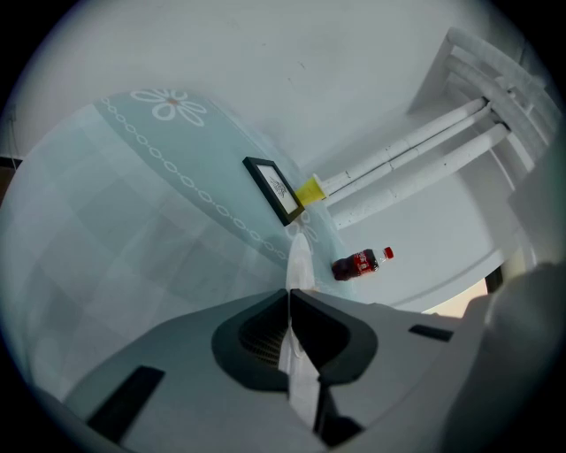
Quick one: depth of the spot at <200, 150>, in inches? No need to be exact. Around 6in.
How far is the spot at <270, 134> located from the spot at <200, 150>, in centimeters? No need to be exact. Around 55cm.
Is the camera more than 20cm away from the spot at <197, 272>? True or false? False.
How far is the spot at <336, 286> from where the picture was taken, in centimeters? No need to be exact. Around 32cm.
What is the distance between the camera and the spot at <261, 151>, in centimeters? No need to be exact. Around 33cm.
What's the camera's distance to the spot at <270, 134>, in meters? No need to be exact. Around 0.59m.
